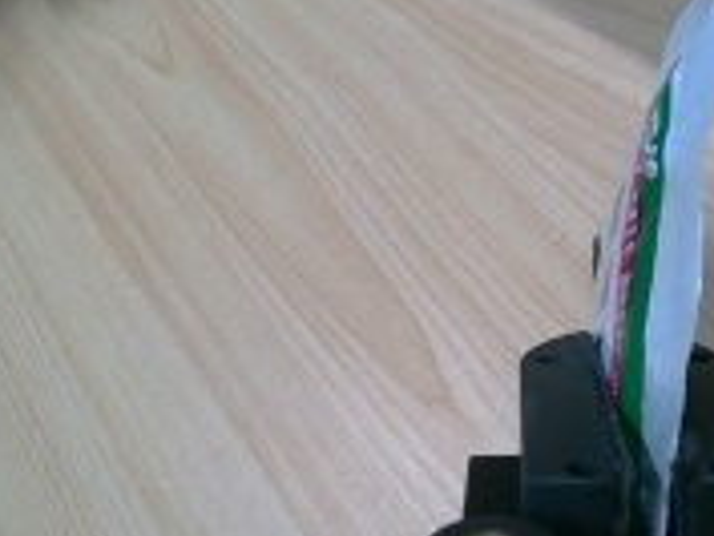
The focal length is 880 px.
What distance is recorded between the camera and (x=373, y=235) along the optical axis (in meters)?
0.198

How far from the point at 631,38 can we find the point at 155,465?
13.9 centimetres

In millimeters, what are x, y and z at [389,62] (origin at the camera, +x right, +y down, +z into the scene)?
(9, -49, 218)

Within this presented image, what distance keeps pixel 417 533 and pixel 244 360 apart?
6.2 cm

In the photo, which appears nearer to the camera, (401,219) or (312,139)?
(401,219)

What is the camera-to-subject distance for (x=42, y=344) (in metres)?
0.245

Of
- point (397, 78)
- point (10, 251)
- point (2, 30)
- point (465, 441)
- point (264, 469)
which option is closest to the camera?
point (465, 441)

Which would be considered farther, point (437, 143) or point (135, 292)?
point (135, 292)

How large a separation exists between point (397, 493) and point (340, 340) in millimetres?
38

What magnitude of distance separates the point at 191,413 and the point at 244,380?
0.58 inches

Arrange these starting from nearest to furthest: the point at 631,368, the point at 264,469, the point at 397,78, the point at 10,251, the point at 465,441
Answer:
the point at 631,368 < the point at 465,441 < the point at 264,469 < the point at 397,78 < the point at 10,251

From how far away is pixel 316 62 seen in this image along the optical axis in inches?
9.13

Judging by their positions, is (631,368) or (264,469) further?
(264,469)

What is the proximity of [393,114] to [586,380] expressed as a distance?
0.129 meters

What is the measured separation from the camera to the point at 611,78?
17.9cm

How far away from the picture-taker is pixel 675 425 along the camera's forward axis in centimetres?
7.8

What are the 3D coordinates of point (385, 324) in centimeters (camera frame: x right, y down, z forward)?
(0.6, 1.2, 18.5)

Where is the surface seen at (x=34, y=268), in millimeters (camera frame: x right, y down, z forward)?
(-85, 1, 260)

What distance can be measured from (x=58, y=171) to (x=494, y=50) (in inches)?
5.36

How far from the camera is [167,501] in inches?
7.81

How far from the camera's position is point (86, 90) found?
0.929ft

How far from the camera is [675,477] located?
0.244ft

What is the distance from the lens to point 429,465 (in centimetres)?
16.5
